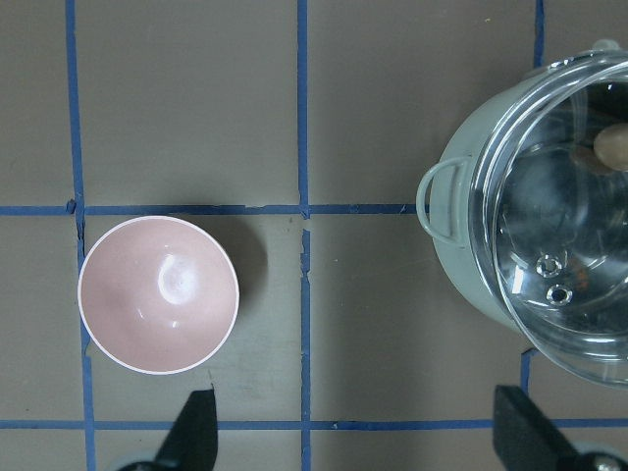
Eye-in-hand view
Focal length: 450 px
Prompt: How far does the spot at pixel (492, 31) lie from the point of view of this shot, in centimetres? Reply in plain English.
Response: Its depth is about 46.7 cm.

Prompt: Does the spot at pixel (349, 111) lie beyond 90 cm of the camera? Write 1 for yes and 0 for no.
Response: 0

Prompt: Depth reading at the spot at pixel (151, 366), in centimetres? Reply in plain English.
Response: The camera is 43.0 cm from the spot at pixel (151, 366).

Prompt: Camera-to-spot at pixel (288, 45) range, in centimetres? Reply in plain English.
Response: 47.0 cm.

